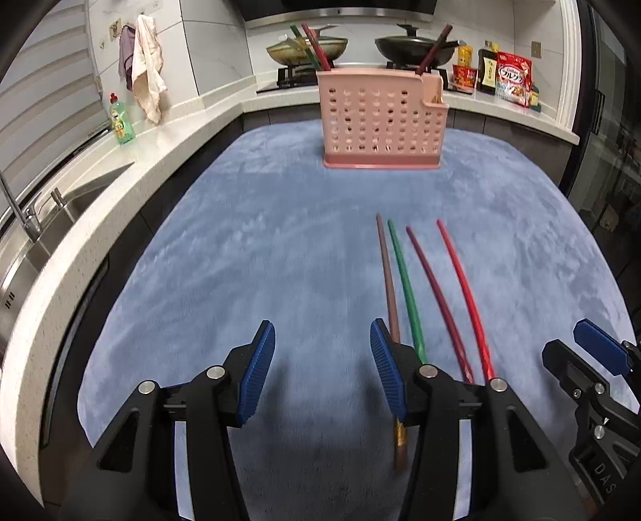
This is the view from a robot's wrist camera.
- the depth at the spot at pixel [112, 285]?
- 252 millimetres
- Does the camera see the spot at pixel [172, 98] from a shorter distance than the blue bench seen at [281, 249]?
- no
- Tell me the distance between the blue bench seen at [281, 249] and the spot at pixel [282, 447].
- 177 millimetres
- Please verify whether the lens is less than 200 millimetres from the spot at pixel [282, 447].
- yes
